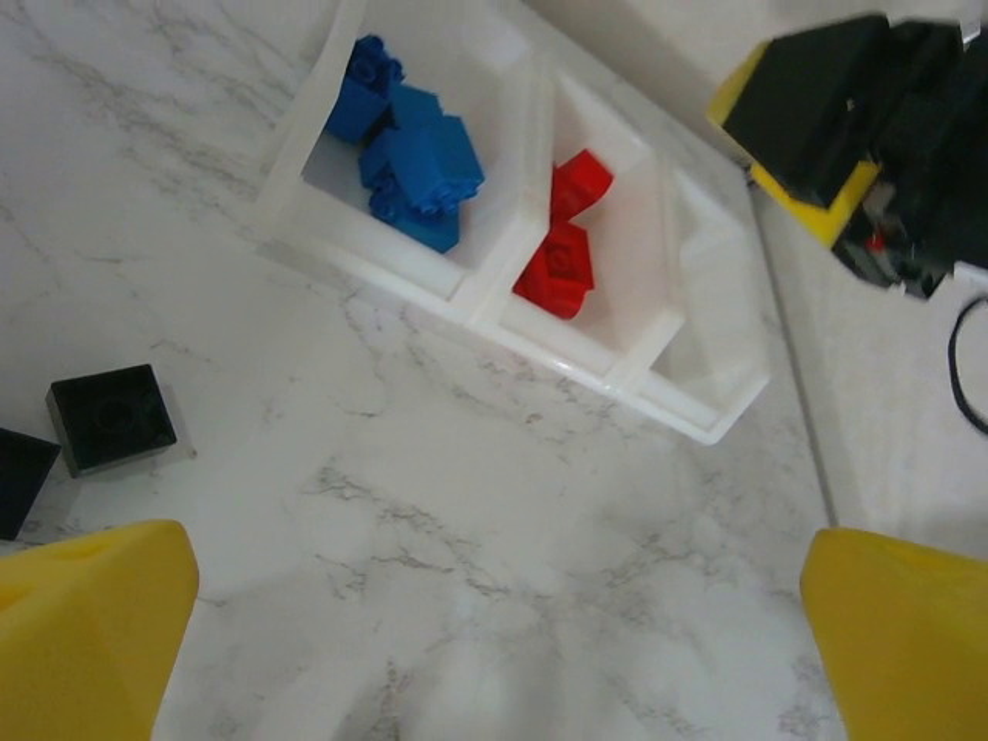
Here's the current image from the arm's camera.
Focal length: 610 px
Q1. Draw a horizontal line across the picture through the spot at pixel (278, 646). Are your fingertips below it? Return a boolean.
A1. False

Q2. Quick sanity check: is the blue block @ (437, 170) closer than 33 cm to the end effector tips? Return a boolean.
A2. True

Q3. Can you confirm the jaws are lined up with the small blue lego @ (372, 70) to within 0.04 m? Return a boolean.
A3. False

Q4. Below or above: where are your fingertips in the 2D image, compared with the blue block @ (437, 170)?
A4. Below

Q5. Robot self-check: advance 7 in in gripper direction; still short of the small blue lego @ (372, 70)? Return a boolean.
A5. True

